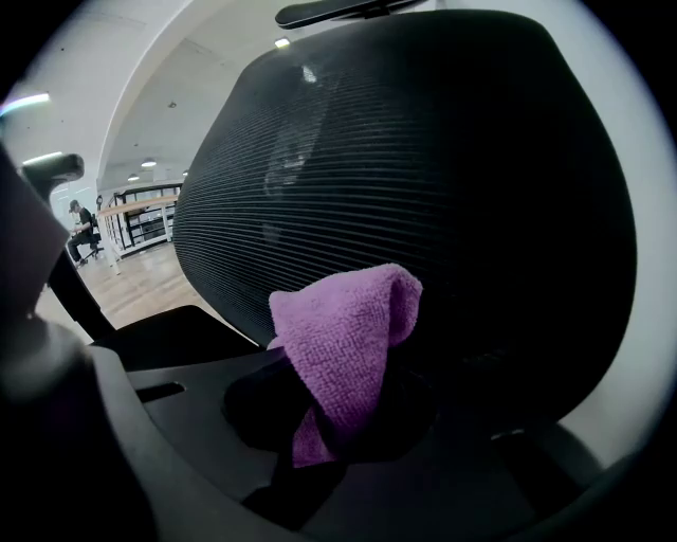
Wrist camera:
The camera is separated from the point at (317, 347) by 69 mm.
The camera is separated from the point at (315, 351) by 68 mm.
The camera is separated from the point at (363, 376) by 64 mm.
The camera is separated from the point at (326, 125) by 96 mm.
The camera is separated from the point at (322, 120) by 97 mm.
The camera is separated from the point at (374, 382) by 65 mm.
